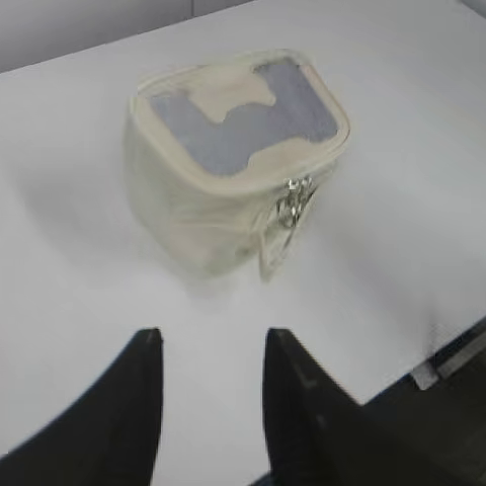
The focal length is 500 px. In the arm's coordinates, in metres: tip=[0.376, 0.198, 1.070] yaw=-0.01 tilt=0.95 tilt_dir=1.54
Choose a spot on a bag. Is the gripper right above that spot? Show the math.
Bag: at (233, 172)
Going straight down, the gripper lands: below the picture
Gap right in the picture ≈ 0.029 m
Gap up in the picture ≈ 0.233 m
Picture right, in the arm's axes = (cos(yaw), sin(yaw)) = (cos(-0.01), sin(-0.01)) = (1.000, -0.010)
Picture up, in the arm's axes = (-sin(yaw), cos(yaw)) = (0.010, 1.000)
Move = gap right × picture right + gap up × picture up = 0.029 × (1.000, -0.010) + 0.233 × (0.010, 1.000) = (0.031, 0.233) m
Target = tip + move = (0.376, 0.198) + (0.031, 0.233) = (0.407, 0.431) m
Distance to move = √(0.031² + 0.233²) = 0.235 m
Lined up (within 0.02 m)? 0.235 ≥ 0.02, so no
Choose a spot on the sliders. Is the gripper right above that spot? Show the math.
Sliders: at (294, 204)
Going straight down, the gripper lands: below the picture
Gap right in the picture ≈ 0.091 m
Gap up in the picture ≈ 0.237 m
Picture right, in the arm's axes = (cos(yaw), sin(yaw)) = (cos(-0.01), sin(-0.01)) = (1.000, -0.010)
Picture up, in the arm's axes = (-sin(yaw), cos(yaw)) = (0.010, 1.000)
Move = gap right × picture right + gap up × picture up = 0.091 × (1.000, -0.010) + 0.237 × (0.010, 1.000) = (0.093, 0.236) m
Target = tip + move = (0.376, 0.198) + (0.093, 0.236) = (0.469, 0.434) m
Distance to move = √(0.093² + 0.236²) = 0.254 m
Lined up (within 0.02 m)? 0.254 ≥ 0.02, so no
